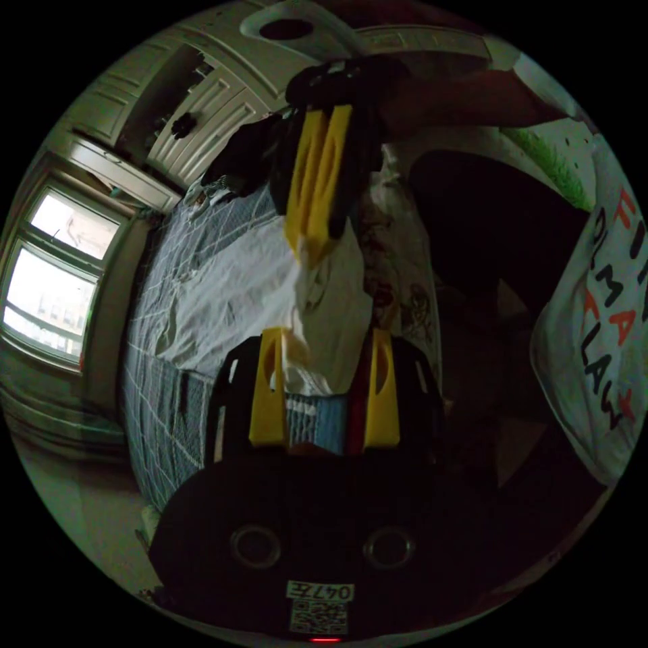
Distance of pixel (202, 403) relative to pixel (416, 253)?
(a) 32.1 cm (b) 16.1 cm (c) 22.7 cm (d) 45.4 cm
d

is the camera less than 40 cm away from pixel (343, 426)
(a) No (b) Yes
b

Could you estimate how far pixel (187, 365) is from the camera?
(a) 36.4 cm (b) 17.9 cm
a

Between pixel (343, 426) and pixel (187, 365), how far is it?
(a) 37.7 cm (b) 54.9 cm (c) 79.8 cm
a

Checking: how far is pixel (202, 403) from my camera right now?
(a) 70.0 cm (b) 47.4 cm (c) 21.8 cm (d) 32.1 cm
d

